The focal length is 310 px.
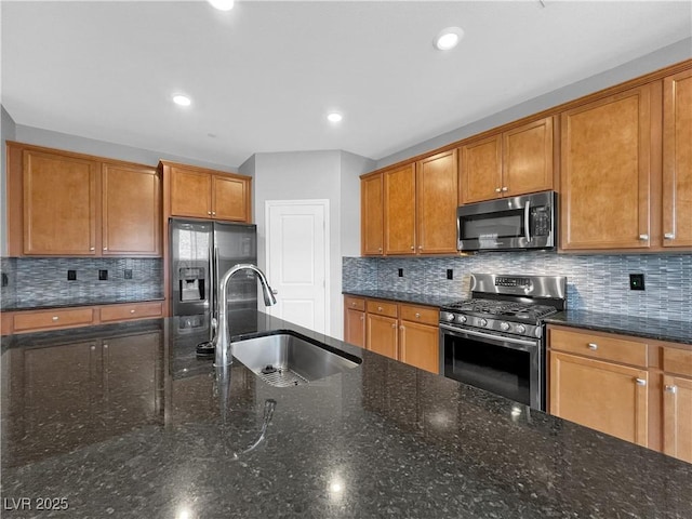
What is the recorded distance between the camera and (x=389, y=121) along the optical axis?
3.03 m

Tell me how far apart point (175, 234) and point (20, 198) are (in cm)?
130

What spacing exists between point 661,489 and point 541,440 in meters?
0.17

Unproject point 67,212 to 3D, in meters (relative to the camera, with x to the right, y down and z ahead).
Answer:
(-2.72, -0.46, 3.02)

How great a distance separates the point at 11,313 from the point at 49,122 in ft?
5.83

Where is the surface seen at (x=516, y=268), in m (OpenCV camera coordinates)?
(1.51, 0.08, 2.75)

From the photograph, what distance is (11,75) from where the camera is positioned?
7.16 ft

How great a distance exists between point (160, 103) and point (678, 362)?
3855mm

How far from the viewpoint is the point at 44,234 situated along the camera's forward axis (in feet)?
9.56

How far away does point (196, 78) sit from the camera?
7.42 feet

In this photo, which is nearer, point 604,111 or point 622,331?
point 622,331

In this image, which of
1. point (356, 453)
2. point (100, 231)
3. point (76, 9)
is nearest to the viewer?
point (356, 453)

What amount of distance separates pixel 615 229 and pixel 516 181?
755mm

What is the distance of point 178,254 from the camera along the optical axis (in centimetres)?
317

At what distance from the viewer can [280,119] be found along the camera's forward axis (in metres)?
2.95

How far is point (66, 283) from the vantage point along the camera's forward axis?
3242 mm

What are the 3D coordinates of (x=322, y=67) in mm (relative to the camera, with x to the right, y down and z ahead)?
(-163, -1345, 2168)

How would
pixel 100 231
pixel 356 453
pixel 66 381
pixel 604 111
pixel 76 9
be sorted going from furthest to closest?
pixel 100 231
pixel 604 111
pixel 76 9
pixel 66 381
pixel 356 453

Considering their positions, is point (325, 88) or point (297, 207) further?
point (297, 207)

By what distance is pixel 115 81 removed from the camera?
2.28m

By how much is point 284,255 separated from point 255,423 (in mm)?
3162

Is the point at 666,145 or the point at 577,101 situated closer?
the point at 666,145

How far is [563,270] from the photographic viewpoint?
2.47 metres
